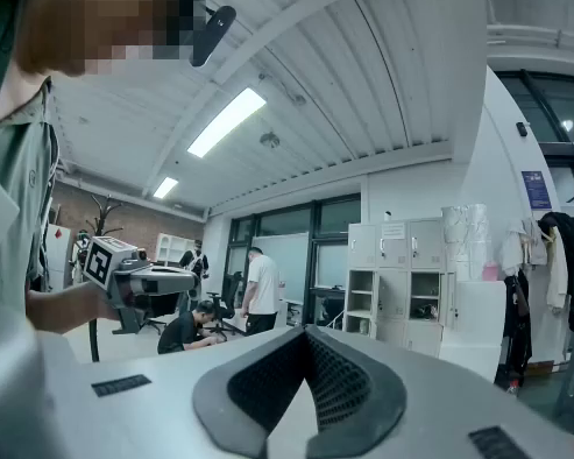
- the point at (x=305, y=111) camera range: 1.63 m
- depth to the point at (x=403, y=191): 1.82 m
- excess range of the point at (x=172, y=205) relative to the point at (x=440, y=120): 3.00 m
